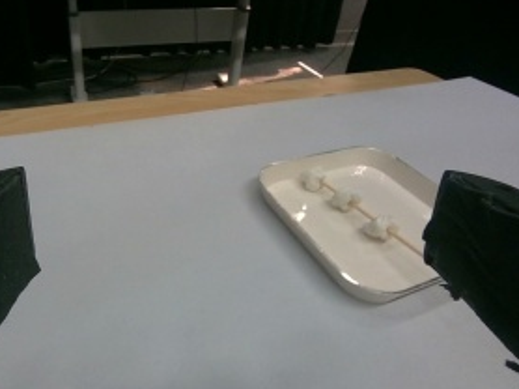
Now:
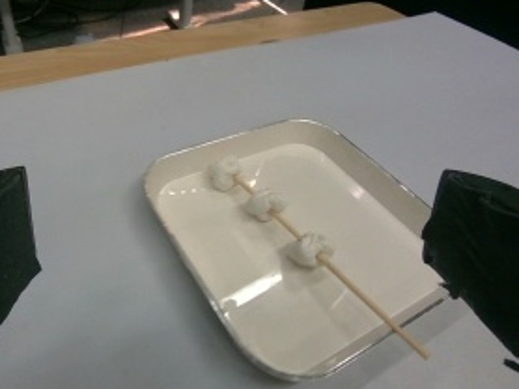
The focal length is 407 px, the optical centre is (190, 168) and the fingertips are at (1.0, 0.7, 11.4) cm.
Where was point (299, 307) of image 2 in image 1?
[374, 264]
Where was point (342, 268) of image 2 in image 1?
[407, 239]
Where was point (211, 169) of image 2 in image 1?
[304, 175]
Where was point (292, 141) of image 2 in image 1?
[360, 162]
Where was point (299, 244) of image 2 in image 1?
[374, 222]
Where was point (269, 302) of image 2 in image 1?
[354, 258]
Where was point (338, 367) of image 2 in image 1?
[403, 295]
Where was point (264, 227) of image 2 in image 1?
[345, 215]
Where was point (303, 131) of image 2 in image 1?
[368, 156]
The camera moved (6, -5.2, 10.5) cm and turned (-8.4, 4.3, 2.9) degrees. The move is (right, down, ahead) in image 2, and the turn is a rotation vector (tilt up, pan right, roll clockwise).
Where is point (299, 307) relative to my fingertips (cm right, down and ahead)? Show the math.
Same point in image 1: (374, 264)
Lens distortion: small
Corrected for the turn = (374, 264) rotated by (8.4, -4.3, -2.9) degrees = (338, 193)
Disparity in y = 193 - 307 = -114 px
Pixels from centre = 193 - 168 = 25 px
Depth = (focal length * move down - pixels from centre * move ahead) / disparity = (407 * (-5.2) - 25 * 10.5) / (-114) = (-2116.4 - 262.5) / (-114) = -2378.9 / (-114) = 20.9 cm
Right of the camera = (x - centre x) * depth / focal length = (299 - 190) * 20.9 / 407 = 5.6 cm
Down from the camera = (y - centre y) * depth / focal length = (307 - 168) * 20.9 / 407 = 7.1 cm
Offset = (right, down, depth) - fingertips = (5.6, 7.1, 20.9) - (1.0, 0.7, 11.4) = (4.6, 6.4, 9.5) cm
Between the fingers? no
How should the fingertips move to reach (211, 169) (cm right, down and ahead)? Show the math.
Same point in image 1: (304, 175)
Lens distortion: small
Corrected for the turn = (304, 175) rotated by (8.4, -4.3, -2.9) degrees = (271, 110)
Disparity in x = 271 - 211 = 60 px
Pixels from centre = 271 - 190 = 81 px
Depth = (focal length * move right - pixels from centre * move ahead) / disparity = (407 * 6 - 81 * 10.5) / 60 = (2442 - 850.5) / 60 = 1591.5 / 60 = 26.5 cm
Right of the camera = (x - centre x) * depth / focal length = (211 - 190) * 26.5 / 407 = 1.4 cm
Down from the camera = (y - centre y) * depth / focal length = (169 - 168) * 26.5 / 407 = 0.1 cm
Offset = (right, down, depth) - fingertips = (1.4, 0.1, 26.5) - (1.0, 0.7, 11.4) = (0.4, -0.6, 15.1) cm
Between the fingers? no
